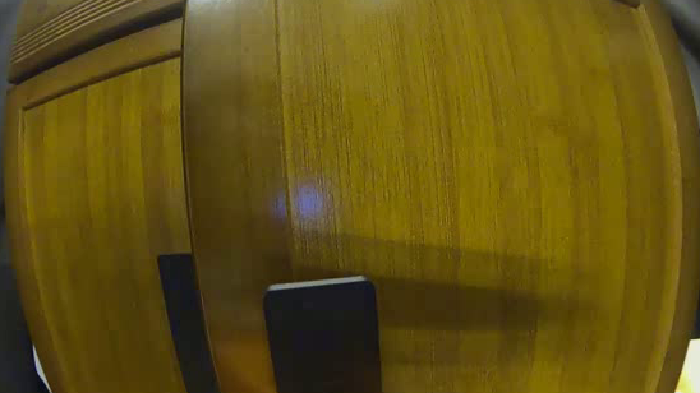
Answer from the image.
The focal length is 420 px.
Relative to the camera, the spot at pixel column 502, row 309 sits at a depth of 13.1 centimeters.
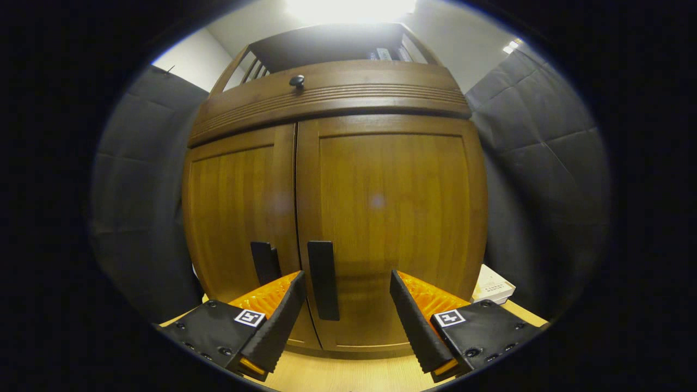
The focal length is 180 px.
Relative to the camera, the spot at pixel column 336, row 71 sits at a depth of 22.1 centimeters.
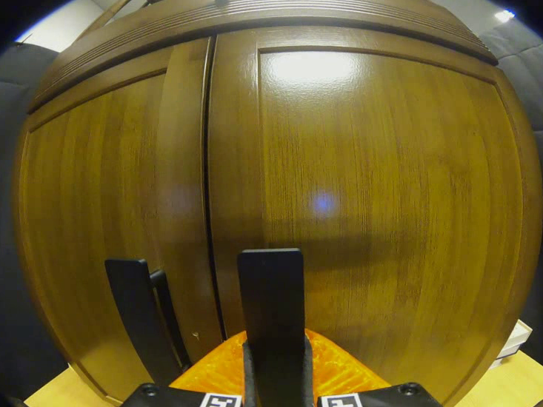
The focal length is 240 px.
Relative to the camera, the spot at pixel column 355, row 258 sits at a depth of 13.7 centimeters.
